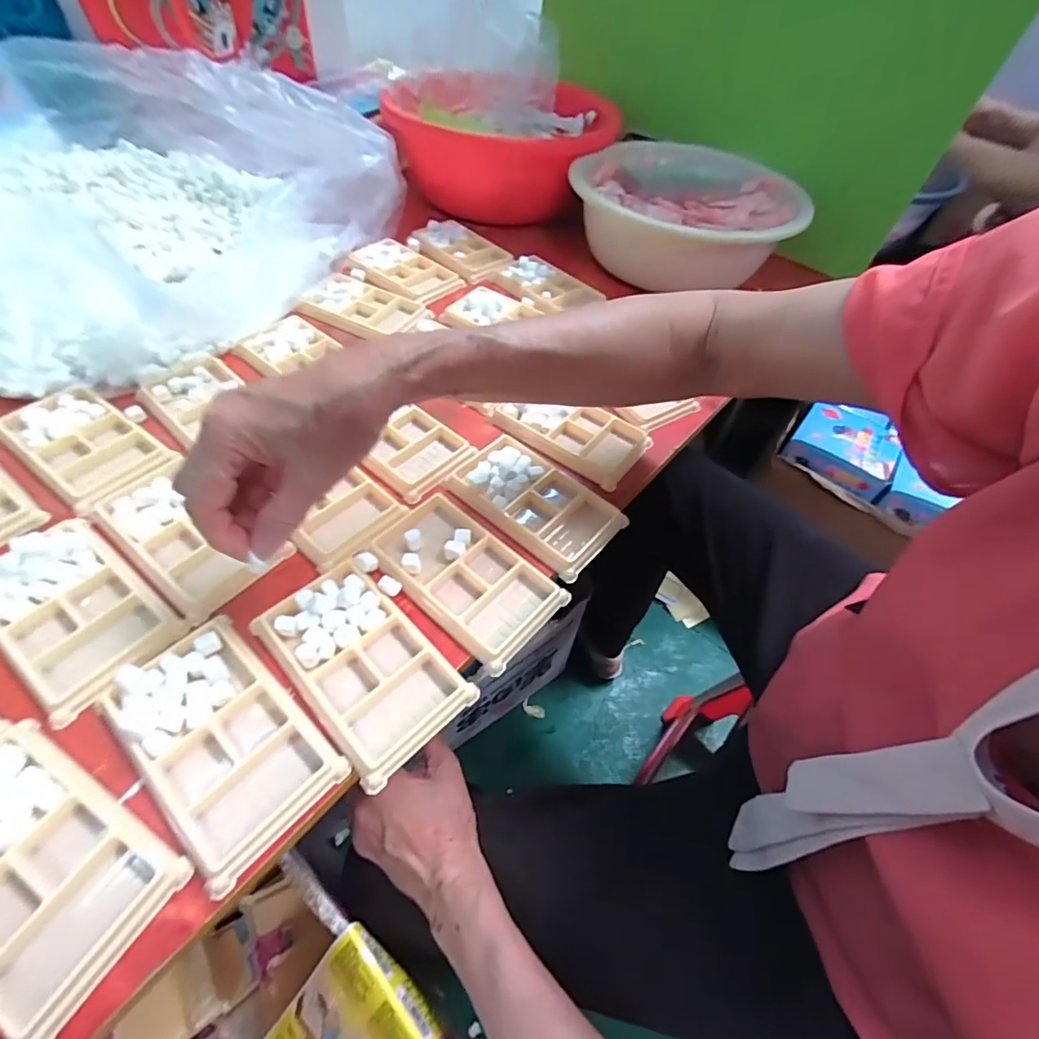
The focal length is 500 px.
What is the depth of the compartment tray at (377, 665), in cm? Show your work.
Endpoints: (285, 599), (422, 747)
True span ≈ 12.8 cm
Span in the image = √((422 − 285)² + (747 − 599)²) = 202 px
Distance = focal length × true span ÷ span in the image = 500 × 12.8 ÷ 202 = 31.7 cm
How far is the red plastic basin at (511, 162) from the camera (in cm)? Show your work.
Endpoints: (381, 123), (622, 117)
True span ≈ 33.9 cm
Span in the image = √((622 − 381)² + (123 − 117)²) = 241 px
Distance = focal length × true span ÷ span in the image = 500 × 33.9 ÷ 241 = 70.3 cm
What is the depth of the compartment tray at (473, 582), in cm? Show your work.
Endpoints: (403, 516), (531, 637)
True span ≈ 12.7 cm
Span in the image = √((531 − 403)² + (637 − 516)²) = 176 px
Distance = focal length × true span ÷ span in the image = 500 × 12.7 ÷ 176 = 36.1 cm
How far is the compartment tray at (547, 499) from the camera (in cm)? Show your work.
Endpoints: (473, 456), (597, 554)
True span ≈ 12.7 cm
Span in the image = √((597 − 473)² + (554 − 456)²) = 158 px
Distance = focal length × true span ÷ span in the image = 500 × 12.7 ÷ 158 = 40.2 cm
